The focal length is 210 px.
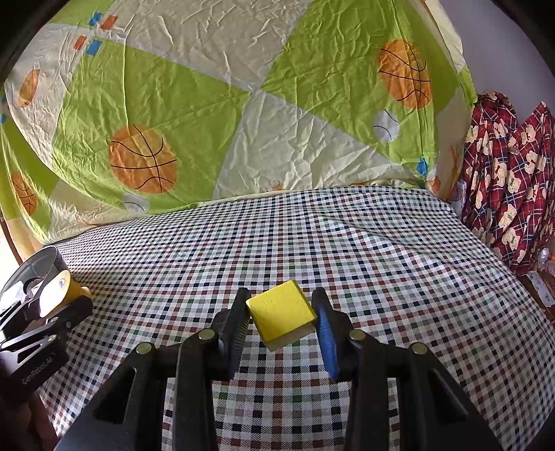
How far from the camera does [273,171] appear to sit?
392 mm

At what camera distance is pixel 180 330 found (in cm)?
17.5

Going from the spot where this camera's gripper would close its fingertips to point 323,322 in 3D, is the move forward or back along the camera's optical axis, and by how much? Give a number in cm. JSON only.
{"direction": "back", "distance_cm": 4.3}

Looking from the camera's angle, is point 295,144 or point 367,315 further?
point 295,144

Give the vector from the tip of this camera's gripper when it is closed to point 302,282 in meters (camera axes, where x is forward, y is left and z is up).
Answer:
(0.091, -0.023, -0.010)

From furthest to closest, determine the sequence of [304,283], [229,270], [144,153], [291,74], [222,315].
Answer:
[144,153], [291,74], [229,270], [304,283], [222,315]

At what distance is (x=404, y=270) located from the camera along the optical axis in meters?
0.22

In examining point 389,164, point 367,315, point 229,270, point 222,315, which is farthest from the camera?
point 389,164

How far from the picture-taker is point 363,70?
280 millimetres

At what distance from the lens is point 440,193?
1.291ft

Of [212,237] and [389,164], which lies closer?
[212,237]

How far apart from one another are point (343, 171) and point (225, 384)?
390 mm

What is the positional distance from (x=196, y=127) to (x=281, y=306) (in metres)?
0.35

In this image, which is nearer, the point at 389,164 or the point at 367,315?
the point at 367,315

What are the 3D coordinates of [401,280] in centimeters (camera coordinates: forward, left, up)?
(20.4, -13.4, -4.5)

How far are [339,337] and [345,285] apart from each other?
0.14 meters

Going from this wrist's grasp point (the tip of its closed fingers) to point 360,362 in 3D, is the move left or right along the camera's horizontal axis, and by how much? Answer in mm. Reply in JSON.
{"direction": "right", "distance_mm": 26}

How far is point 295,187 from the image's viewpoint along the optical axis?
0.41m

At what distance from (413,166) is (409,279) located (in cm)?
29.2

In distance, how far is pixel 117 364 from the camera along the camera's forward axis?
0.13 meters

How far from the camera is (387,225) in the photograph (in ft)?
0.98

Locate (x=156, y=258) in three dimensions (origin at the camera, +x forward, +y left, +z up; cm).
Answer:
(28.1, 18.5, -2.9)

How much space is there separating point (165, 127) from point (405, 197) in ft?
1.49

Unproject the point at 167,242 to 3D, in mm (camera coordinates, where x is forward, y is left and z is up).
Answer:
(316, 184, -6)

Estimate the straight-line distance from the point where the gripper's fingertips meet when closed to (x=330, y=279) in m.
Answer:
0.11

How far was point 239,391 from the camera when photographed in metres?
0.13

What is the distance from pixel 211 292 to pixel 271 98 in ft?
1.04
